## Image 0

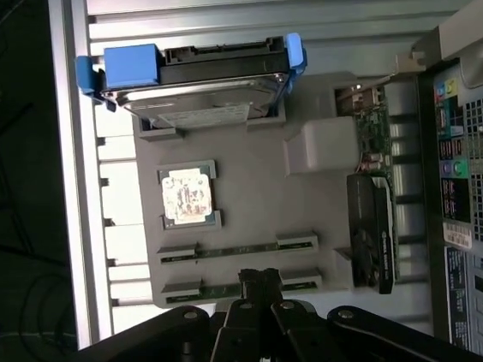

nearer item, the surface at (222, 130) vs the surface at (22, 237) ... the surface at (222, 130)
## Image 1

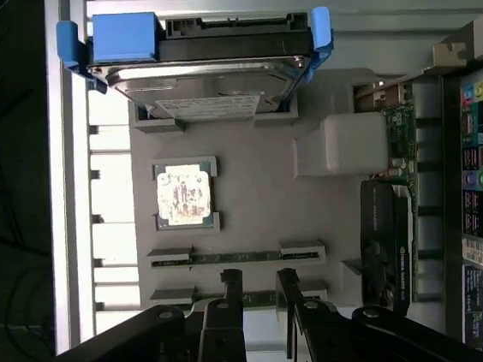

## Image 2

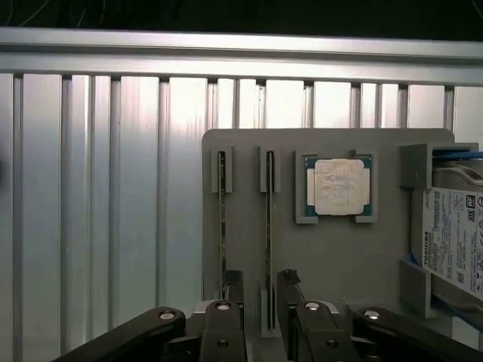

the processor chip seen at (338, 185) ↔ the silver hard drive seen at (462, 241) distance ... 88 mm
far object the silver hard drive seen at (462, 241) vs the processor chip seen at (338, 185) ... the processor chip
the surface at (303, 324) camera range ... 96 mm
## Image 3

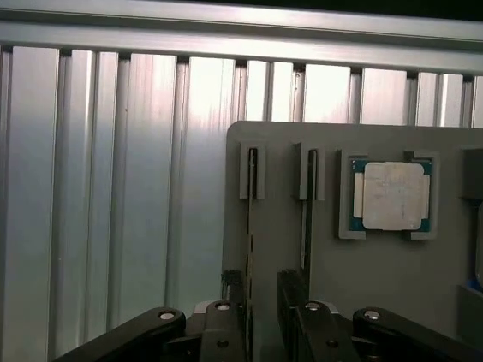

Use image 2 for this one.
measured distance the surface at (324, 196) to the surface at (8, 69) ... 276 mm
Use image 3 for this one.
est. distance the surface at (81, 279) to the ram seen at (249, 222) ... 126 mm
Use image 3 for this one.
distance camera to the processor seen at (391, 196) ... 213 mm
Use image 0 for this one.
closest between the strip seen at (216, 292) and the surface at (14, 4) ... the strip seen at (216, 292)
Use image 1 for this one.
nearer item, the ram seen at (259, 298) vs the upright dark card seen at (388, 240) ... the upright dark card
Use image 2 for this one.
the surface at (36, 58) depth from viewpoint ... 274 mm
